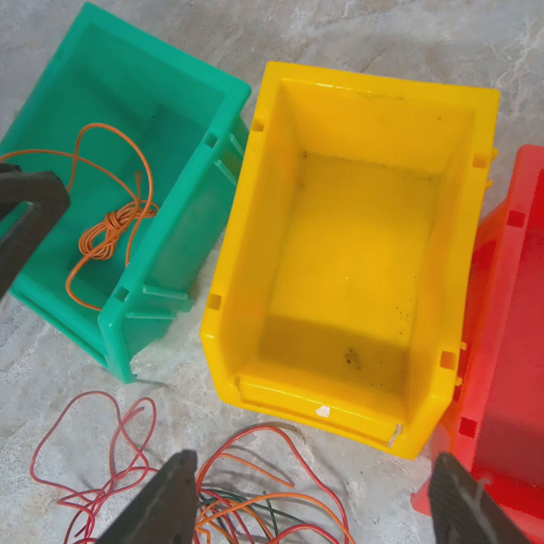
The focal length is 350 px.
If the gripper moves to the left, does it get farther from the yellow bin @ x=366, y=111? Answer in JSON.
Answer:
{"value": true}
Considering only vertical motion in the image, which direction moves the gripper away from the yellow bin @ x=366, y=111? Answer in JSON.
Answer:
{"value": "down"}
